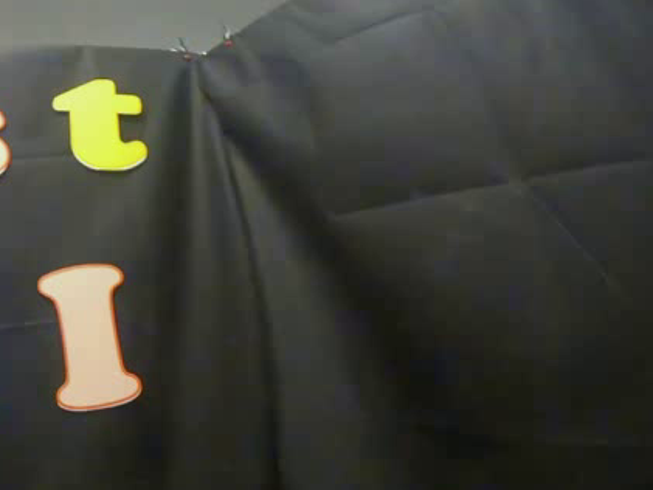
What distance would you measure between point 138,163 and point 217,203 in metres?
0.212

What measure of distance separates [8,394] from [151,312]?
1.102 ft

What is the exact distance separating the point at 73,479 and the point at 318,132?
877mm

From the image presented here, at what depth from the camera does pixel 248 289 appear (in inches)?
37.65

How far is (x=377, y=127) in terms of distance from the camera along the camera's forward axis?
879 mm

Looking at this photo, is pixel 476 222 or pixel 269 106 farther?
pixel 269 106

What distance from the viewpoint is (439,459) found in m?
0.706

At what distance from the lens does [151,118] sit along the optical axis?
44.22 inches

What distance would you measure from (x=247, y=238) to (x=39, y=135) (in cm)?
52.2

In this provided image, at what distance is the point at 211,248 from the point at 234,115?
35.1 centimetres

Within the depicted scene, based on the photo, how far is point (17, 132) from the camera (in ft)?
3.044

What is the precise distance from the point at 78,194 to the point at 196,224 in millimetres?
257

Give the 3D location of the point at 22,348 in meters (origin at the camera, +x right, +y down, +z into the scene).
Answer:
(-0.546, 0.206, 0.758)

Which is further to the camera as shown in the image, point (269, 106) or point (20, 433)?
point (269, 106)

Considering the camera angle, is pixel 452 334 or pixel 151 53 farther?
pixel 151 53

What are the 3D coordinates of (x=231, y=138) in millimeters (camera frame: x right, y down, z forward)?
(-189, -266, 1085)

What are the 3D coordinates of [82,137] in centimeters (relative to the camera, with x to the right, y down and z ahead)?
(-50.9, -29.4, 100.7)

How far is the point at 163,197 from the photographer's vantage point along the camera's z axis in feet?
3.408

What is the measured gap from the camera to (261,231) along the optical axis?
0.959 m

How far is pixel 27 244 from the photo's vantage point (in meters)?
0.839

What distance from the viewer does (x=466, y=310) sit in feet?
2.431
